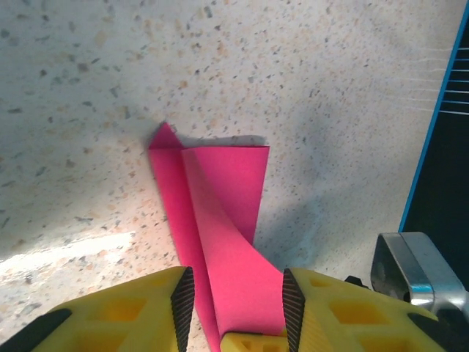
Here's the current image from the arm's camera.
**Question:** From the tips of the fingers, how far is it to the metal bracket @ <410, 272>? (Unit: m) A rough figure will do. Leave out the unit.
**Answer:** 0.09

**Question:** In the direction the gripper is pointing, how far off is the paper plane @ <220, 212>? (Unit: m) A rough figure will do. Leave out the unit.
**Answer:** 0.06

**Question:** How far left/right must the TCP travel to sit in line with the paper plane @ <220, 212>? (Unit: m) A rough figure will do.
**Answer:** left 0.01

